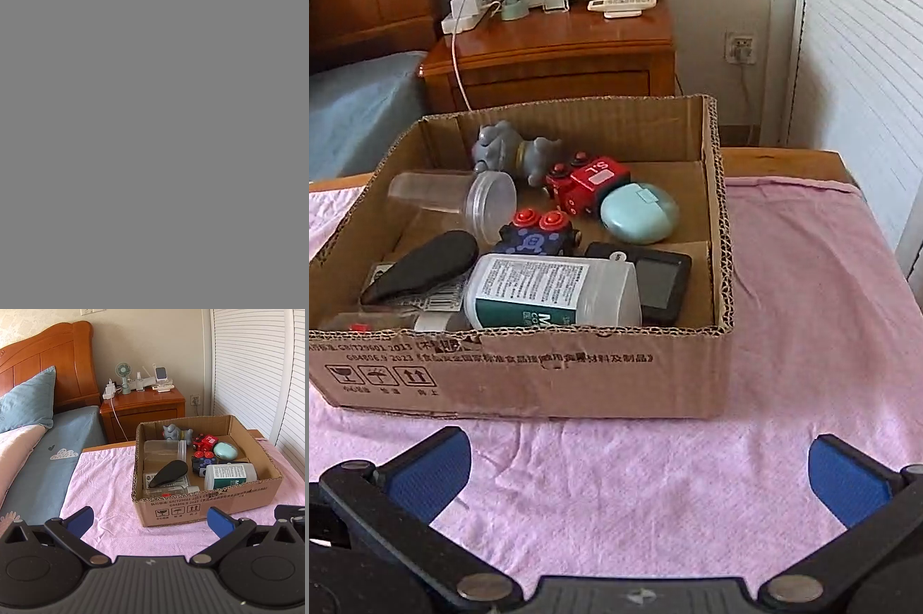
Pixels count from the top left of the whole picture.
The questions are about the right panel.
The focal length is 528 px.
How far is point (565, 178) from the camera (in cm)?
38.1
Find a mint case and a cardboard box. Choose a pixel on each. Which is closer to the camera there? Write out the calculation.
Mint case: pixel (636, 214), depth: about 34.9 cm
Cardboard box: pixel (532, 376), depth: about 25.5 cm
Depths: 25.5 < 34.9
Answer: cardboard box
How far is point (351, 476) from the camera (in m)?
0.08
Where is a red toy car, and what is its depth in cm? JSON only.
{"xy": [587, 178], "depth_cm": 37.5}
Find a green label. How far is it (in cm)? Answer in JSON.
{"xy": [555, 299], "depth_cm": 25.1}
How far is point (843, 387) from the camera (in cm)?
29.6
